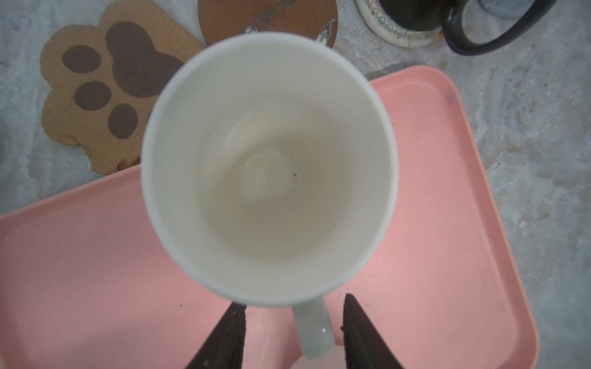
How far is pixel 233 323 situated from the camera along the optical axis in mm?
77

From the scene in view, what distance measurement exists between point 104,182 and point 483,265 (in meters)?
0.31

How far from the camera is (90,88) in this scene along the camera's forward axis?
14.9 centimetres

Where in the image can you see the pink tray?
(448, 224)

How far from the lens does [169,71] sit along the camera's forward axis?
15.3 centimetres

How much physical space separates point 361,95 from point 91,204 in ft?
0.62

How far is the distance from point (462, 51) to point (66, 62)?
0.940ft

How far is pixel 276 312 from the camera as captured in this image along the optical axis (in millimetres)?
163

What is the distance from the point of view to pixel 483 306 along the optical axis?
180 mm

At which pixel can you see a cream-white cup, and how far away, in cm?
(268, 168), 15.5 cm

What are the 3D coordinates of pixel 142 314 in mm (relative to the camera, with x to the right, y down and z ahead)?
(-110, 88, 153)

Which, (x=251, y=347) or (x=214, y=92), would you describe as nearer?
(x=214, y=92)

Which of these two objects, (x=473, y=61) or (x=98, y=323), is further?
(x=473, y=61)

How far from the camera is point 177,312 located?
0.511ft

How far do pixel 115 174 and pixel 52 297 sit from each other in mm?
94

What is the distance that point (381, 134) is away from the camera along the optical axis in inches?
2.69

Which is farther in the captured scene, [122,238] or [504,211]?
[504,211]

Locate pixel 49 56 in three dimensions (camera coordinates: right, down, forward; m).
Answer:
(-0.170, -0.087, 0.146)

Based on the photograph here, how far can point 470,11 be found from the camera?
0.578ft
